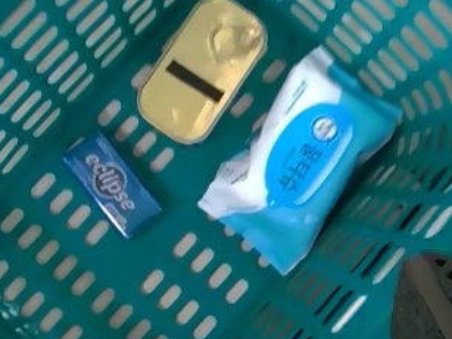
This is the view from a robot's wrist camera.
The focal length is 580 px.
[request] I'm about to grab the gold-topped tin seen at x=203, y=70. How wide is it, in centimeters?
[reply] The gold-topped tin seen at x=203, y=70: about 5.9 cm.
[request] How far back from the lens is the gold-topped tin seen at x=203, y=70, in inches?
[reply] Its depth is about 15.6 in.
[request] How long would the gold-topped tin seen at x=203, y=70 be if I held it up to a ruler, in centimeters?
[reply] I make the gold-topped tin seen at x=203, y=70 about 10.3 cm.
